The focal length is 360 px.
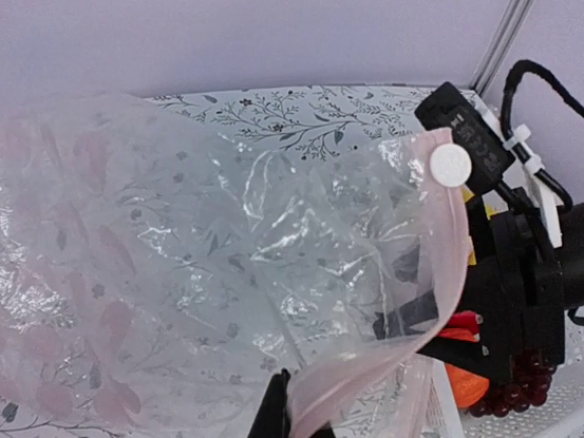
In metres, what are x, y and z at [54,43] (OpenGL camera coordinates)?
(-0.345, 0.251, -0.400)

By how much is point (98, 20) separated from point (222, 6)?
179mm

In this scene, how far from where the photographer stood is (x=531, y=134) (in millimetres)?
603

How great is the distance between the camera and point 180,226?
361 mm

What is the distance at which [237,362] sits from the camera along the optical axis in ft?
1.01

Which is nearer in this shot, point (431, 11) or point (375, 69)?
point (431, 11)

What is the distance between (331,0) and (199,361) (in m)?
0.51

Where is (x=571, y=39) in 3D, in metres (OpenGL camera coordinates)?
(0.507, 0.318, -0.456)

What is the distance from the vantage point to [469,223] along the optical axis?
0.704 ft

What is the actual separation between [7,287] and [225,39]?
0.44 metres

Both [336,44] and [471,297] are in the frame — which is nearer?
[471,297]

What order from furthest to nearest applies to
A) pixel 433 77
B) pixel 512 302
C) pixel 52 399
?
pixel 433 77
pixel 52 399
pixel 512 302

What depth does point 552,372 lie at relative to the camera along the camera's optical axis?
0.29 metres

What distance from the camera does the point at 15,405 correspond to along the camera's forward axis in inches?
10.19

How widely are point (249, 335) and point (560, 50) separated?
69.9 cm

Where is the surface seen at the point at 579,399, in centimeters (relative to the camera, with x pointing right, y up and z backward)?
(29.3, -18.8, -25.5)

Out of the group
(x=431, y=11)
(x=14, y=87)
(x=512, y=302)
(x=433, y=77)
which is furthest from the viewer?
(x=433, y=77)

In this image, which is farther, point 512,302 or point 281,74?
point 281,74

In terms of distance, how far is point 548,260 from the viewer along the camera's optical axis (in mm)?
129

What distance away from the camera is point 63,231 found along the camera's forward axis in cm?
31.5

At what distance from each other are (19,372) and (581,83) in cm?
87.4

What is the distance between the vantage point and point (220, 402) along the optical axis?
0.952 feet

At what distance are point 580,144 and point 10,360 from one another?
2.800 ft
